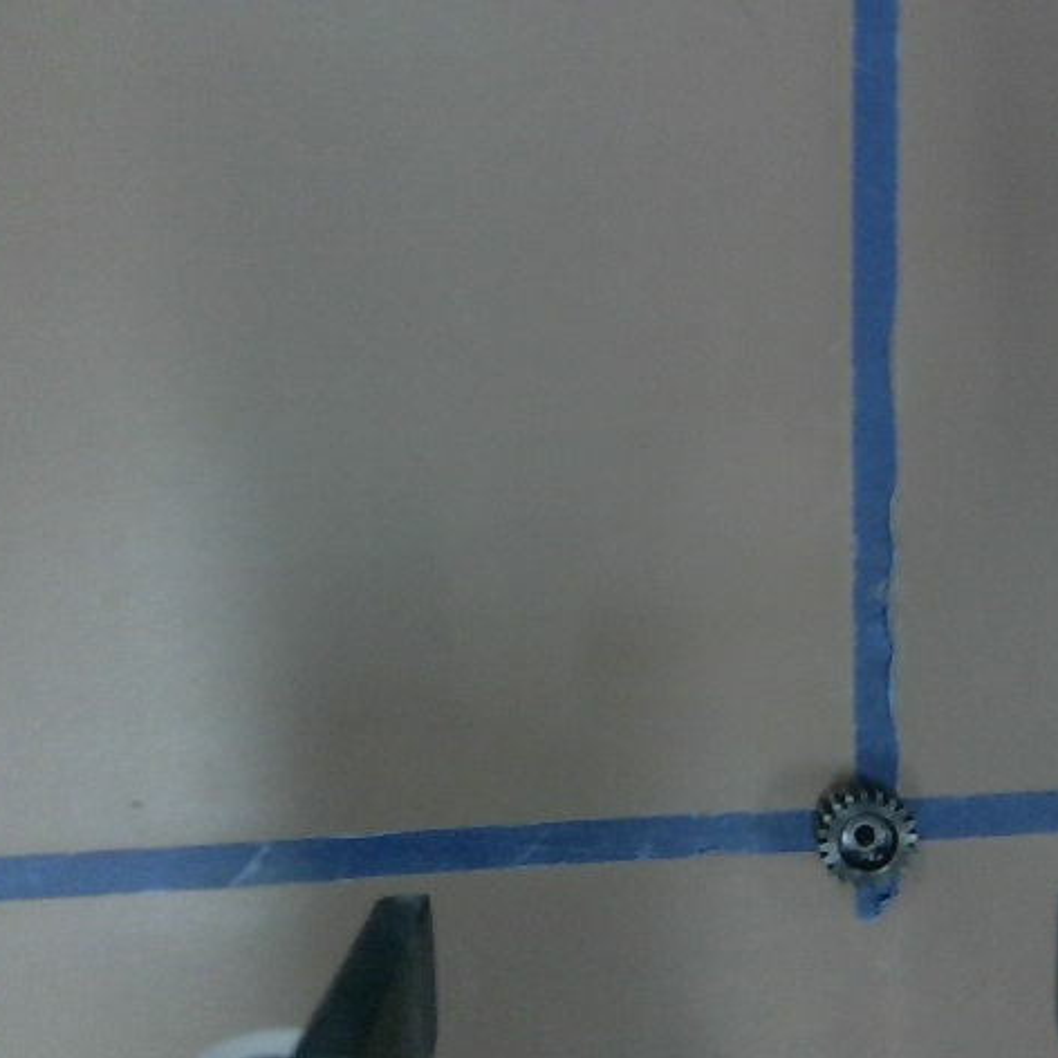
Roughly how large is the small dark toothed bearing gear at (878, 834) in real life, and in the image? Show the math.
Physical size ≈ 2.1 cm
Endpoints: (817, 834), (915, 834)
Size in the image = 915 - 817 = 98 px
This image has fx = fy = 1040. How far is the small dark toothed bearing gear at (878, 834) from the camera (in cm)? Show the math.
Distance from the camera = focal length · physical size / size in the image = 1040 · 2.1 / 98 = 22.3 cm
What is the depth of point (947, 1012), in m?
0.224
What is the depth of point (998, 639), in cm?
21.6
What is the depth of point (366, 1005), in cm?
11.6
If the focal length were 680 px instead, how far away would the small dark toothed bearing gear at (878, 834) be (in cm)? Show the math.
Distance from the camera = focal length · physical size / size in the image = 680 · 2.1 / 98 = 14.6 cm
